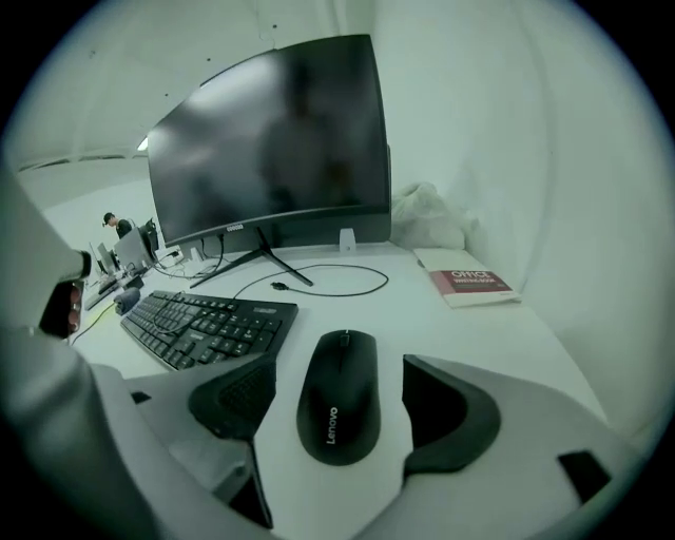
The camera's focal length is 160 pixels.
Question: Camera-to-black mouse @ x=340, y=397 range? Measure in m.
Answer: 0.094

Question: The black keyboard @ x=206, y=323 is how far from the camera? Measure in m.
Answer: 0.169

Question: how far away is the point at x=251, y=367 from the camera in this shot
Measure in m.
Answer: 0.073

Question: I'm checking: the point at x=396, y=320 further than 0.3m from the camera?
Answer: No.

